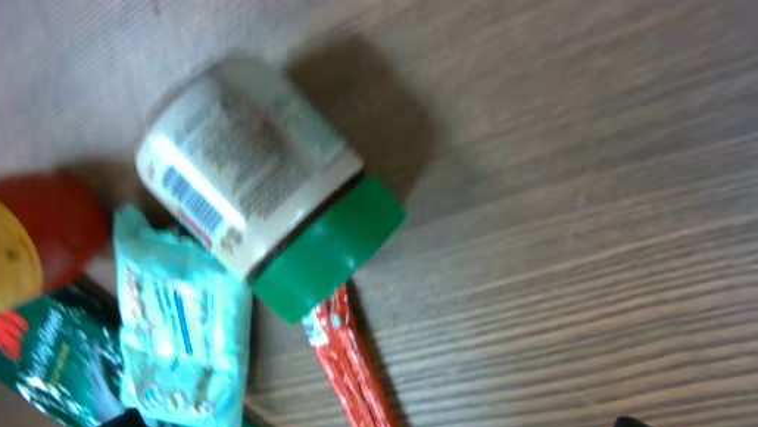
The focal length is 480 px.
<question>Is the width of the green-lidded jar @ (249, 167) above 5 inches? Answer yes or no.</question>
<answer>No.</answer>
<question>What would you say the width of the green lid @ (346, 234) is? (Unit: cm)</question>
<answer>Approx. 2.3 centimetres.</answer>
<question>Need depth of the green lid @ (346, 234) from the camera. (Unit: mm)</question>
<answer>Approx. 163 millimetres.</answer>
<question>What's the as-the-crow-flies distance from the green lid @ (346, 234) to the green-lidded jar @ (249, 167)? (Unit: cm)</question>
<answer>Approx. 3.9 centimetres.</answer>
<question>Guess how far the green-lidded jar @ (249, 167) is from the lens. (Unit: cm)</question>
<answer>Approx. 15.6 centimetres.</answer>
